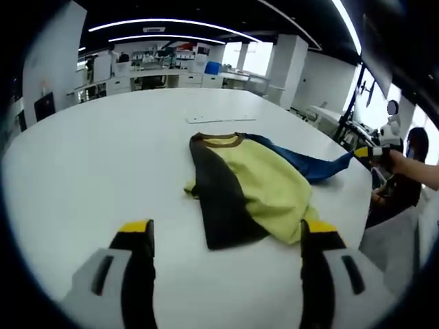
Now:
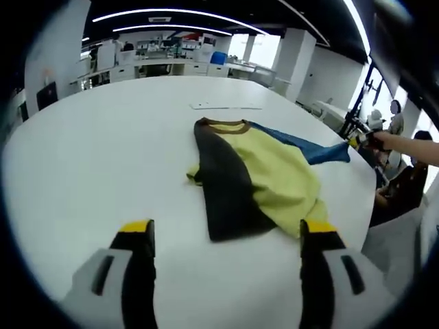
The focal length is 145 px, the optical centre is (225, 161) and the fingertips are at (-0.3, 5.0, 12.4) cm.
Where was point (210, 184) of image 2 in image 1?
[206, 198]
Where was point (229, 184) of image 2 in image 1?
[223, 197]
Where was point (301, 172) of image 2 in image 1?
[292, 181]
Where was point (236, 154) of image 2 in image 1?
[229, 168]
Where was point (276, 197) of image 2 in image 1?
[267, 207]
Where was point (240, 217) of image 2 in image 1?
[234, 227]
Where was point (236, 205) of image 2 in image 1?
[228, 218]
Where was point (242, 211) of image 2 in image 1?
[236, 221]
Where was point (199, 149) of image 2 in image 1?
[195, 164]
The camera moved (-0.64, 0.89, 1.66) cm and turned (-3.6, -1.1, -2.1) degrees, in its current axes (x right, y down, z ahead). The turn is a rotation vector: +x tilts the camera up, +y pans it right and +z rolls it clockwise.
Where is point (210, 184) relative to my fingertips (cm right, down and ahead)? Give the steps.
In image 1: (206, 198)
Lens distortion: small
Corrected for the turn = (206, 198) rotated by (3.6, 1.1, 2.1) degrees = (208, 188)
Parallax in y = 188 − 184 = 4 px, too small to triangulate
Depth by eye ≈ 20.7 cm
Right of the camera ≈ -2.3 cm
Down from the camera ≈ 3.3 cm
Offset = (right, down, depth) − fingertips = (-2.3, 3.3, 20.7) − (-0.3, 5.0, 12.4) = (-2.0, -1.7, 8.3) cm
If I closed now, would that point be between the fingertips? no
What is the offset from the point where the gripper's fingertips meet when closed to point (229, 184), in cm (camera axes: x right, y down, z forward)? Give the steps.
In image 1: (223, 197)
Lens distortion: small
Corrected for the turn = (223, 197) rotated by (3.6, 1.1, 2.1) degrees = (225, 187)
Parallax in x = 225 − 229 = -4 px, too small to triangulate
Depth by eye ≈ 19.8 cm
Right of the camera = (x − centre x) × depth ÷ focal length = (229 − 225) × 19.8 ÷ 145 = 0.5 cm
Down from the camera = (y − centre y) × depth ÷ focal length = (184 − 161) × 19.8 ÷ 145 = 3.1 cm
Offset = (right, down, depth) − fingertips = (0.5, 3.1, 19.8) − (-0.3, 5.0, 12.4) = (0.8, -1.9, 7.4) cm
If I closed now, would that point be between the fingertips? no
